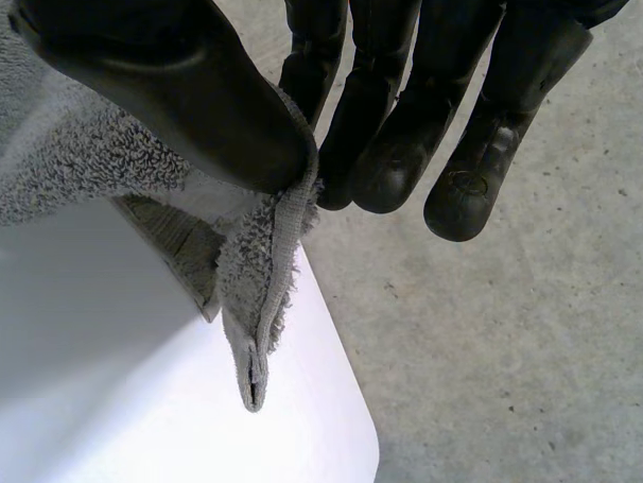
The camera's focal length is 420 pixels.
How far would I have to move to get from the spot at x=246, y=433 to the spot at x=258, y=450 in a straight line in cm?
2.2
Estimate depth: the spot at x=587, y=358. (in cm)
57.7
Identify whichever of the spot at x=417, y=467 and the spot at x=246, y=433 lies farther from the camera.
spot at x=417, y=467
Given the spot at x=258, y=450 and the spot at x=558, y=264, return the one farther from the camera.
spot at x=558, y=264
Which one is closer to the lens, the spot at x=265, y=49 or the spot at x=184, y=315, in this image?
spot at x=184, y=315
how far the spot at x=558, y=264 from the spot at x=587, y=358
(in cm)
13.8
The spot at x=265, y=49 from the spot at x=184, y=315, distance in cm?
48.7
